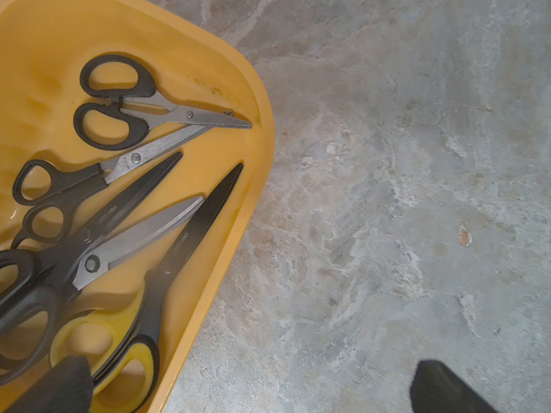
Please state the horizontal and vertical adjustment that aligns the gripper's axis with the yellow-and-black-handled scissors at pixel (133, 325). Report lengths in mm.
left 76 millimetres / down 94 millimetres

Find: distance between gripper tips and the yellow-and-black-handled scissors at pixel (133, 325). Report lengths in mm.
about 154 millimetres

